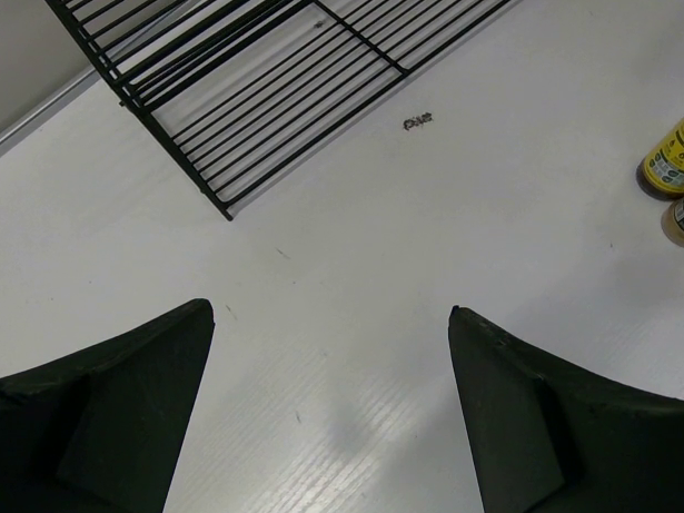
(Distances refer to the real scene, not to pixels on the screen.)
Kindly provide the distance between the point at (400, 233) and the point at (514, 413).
The direct distance between the point at (400, 233) and the point at (514, 413) works out to 279 mm.
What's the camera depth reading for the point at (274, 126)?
The z-distance from the camera to the point at (274, 126) is 424 mm.
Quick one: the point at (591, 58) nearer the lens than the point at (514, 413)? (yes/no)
No.
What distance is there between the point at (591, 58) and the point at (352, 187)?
Straight-line distance, the point at (591, 58) to the point at (352, 187): 253 mm.
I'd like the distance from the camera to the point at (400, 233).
The picture puts the point at (400, 233) at a depth of 364 mm.
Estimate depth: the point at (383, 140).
The point at (383, 140) appears at a camera distance of 401 mm.
